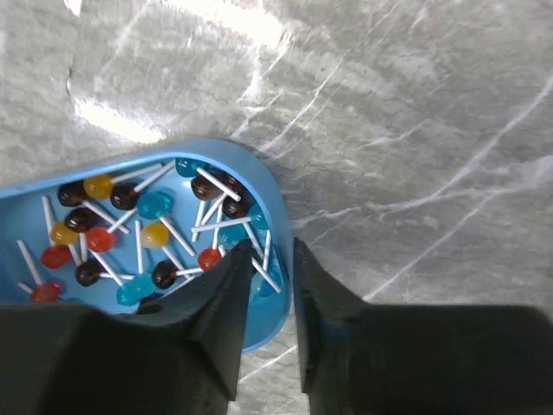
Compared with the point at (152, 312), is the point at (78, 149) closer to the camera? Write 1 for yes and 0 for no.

0

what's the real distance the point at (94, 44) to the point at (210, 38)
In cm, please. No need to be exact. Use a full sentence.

Between the point at (94, 44) and the point at (210, 38), the distance is 6 centimeters.

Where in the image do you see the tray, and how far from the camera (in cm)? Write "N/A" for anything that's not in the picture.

(278, 203), 17 centimeters

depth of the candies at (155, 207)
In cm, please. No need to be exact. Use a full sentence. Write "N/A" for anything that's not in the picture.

In camera coordinates, the candies at (155, 207) have a depth of 18 centimeters.

